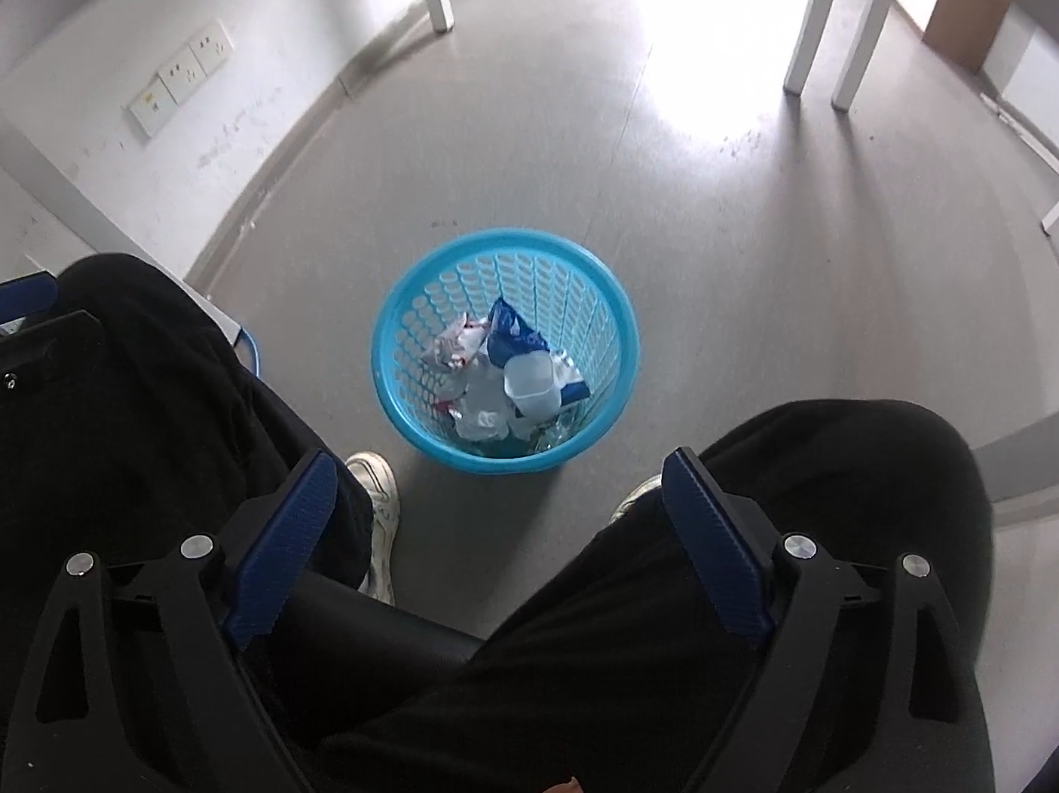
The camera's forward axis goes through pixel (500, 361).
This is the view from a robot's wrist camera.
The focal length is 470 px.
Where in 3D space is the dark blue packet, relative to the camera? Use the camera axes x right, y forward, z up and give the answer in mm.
(16, 573, -1)
